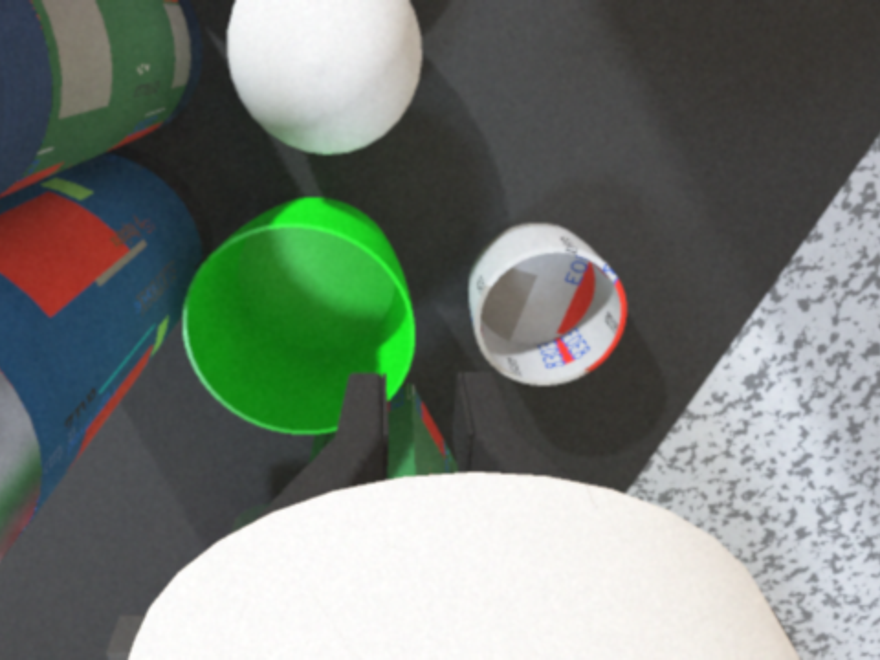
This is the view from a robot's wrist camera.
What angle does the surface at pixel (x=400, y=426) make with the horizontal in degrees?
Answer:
90
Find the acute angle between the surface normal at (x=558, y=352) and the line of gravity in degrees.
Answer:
88
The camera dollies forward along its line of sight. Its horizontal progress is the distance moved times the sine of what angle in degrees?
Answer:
25
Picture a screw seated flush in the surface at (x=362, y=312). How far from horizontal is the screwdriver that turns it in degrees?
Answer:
90
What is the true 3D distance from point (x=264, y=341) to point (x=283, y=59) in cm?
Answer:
11.4
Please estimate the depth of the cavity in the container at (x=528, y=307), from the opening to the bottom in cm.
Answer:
2.8
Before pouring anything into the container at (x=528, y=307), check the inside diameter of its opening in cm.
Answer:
4.7
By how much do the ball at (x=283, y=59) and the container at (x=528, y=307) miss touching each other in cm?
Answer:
5.7
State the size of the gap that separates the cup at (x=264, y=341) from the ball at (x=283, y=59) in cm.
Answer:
1.7
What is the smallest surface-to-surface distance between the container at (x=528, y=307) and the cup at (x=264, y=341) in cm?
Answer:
2.2
